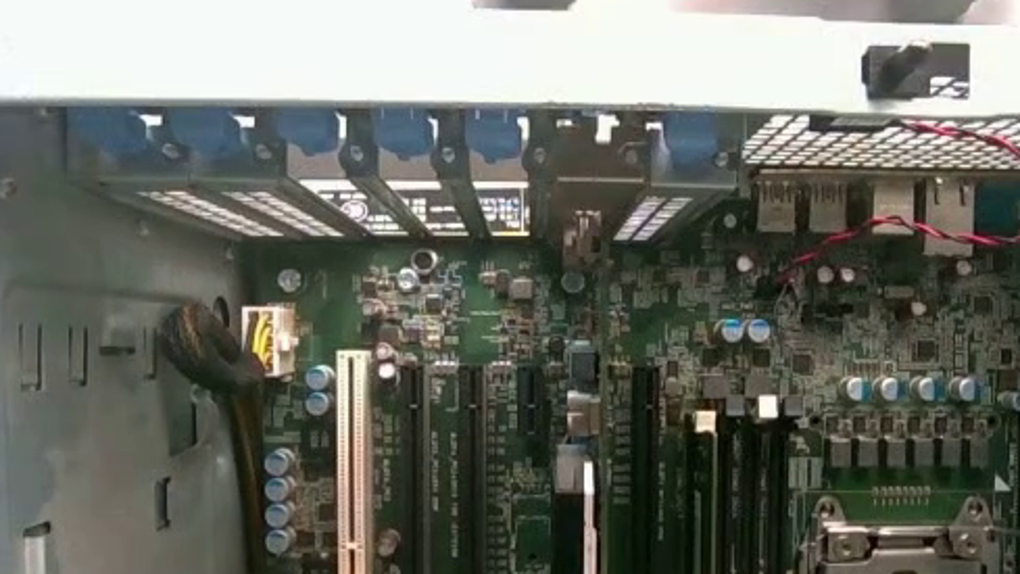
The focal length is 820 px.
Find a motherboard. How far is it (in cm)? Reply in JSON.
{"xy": [537, 443], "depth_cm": 29.5}
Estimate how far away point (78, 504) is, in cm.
18.9
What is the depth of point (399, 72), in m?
0.14
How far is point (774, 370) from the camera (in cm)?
29.7
